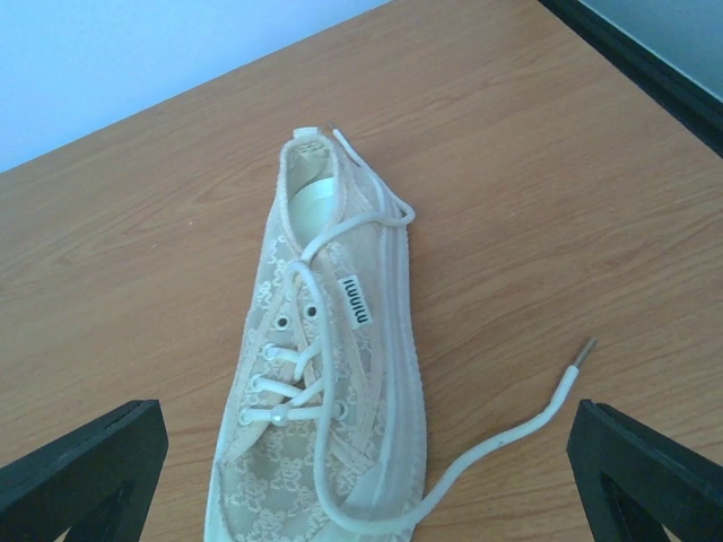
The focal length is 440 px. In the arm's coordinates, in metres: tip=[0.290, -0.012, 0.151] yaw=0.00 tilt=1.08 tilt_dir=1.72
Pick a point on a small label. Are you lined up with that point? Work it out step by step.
Small label: at (357, 309)
Where the gripper would land, going straight down: (442, 504)
Error right in the picture ≈ -0.028 m
Error up in the picture ≈ 0.078 m
Picture right, in the arm's axes = (cos(yaw), sin(yaw)) = (cos(0.00), sin(0.00)) = (1.000, 0.000)
Picture up, in the arm's axes = (-sin(yaw), cos(yaw)) = (0.000, 1.000)
Move = error right · picture right + error up · picture up = -0.028 · (1.000, 0.000) + 0.078 · (0.000, 1.000) = (-0.028, 0.078) m
Target = tip + move = (0.290, -0.012) + (-0.028, 0.078) = (0.262, 0.066) m
Length of the move = √((-0.028)² + 0.078²) = 0.083 m
Lined up (within 0.02 m)? 0.083 ≥ 0.02, so no
